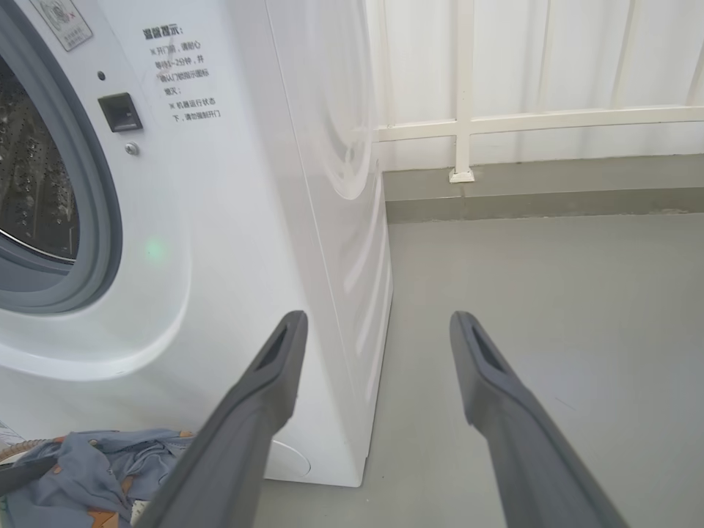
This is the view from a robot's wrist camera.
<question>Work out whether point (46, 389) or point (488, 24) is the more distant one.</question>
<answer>point (488, 24)</answer>
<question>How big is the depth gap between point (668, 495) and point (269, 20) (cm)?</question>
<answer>16.9 centimetres</answer>
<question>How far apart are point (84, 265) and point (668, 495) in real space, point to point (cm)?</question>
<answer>63.0 centimetres</answer>
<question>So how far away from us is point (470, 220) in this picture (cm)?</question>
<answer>97.7 centimetres</answer>
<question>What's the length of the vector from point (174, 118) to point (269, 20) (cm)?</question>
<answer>7.7 centimetres</answer>
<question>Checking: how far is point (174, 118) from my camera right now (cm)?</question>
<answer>19.8 centimetres</answer>
